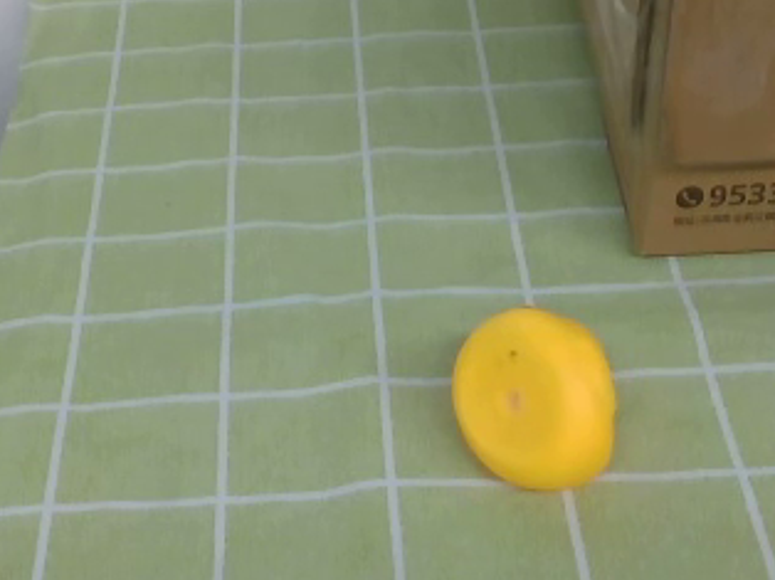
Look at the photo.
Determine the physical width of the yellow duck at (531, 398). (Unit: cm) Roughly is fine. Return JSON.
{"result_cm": 4}

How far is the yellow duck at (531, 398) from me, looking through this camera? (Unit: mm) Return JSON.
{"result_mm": 368}

